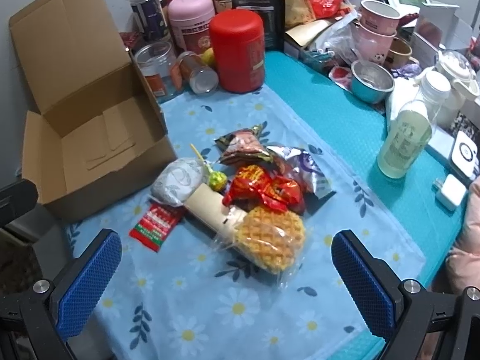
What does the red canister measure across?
about 9.1 centimetres

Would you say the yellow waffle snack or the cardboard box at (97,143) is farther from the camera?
the cardboard box

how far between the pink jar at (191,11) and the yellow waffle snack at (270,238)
about 45.2 centimetres

